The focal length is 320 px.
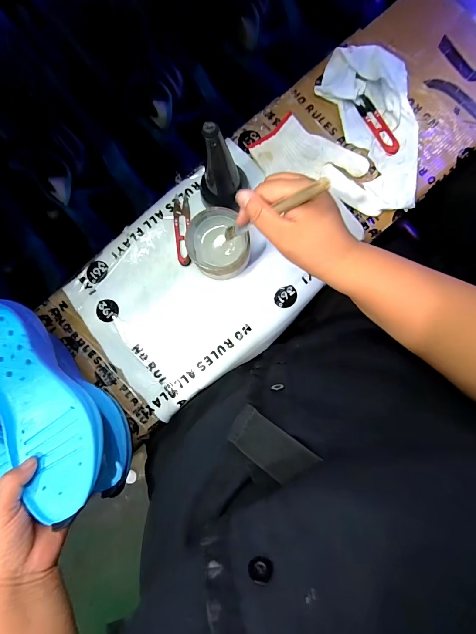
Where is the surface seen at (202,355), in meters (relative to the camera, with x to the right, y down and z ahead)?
(-0.049, 0.054, 0.443)

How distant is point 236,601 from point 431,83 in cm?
65.1

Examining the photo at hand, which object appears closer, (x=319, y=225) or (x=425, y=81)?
(x=319, y=225)

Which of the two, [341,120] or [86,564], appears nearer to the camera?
[341,120]

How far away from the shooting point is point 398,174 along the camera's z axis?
0.44 metres

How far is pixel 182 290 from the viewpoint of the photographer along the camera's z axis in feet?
1.49

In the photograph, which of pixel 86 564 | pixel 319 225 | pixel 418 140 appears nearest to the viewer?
pixel 319 225

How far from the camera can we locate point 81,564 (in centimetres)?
104.5

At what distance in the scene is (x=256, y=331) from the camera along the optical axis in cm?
44.5

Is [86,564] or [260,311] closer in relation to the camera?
[260,311]

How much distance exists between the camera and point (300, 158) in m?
0.46

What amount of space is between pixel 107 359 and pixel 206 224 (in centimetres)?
23.6

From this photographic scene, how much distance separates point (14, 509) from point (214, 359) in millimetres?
259

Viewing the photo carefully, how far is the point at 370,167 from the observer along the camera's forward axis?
458 mm

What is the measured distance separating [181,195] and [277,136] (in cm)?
15.9

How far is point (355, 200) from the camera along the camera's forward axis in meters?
0.45

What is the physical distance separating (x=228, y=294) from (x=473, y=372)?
290 mm

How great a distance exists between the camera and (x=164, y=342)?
17.77 inches

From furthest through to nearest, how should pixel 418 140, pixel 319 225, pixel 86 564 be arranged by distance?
pixel 86 564
pixel 418 140
pixel 319 225

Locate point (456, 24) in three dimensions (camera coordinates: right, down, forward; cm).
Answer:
(32.9, -44.1, 47.9)

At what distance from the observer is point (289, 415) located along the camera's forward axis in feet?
0.86

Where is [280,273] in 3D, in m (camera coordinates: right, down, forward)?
(0.060, -0.061, 0.445)

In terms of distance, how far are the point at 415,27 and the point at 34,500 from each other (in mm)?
791
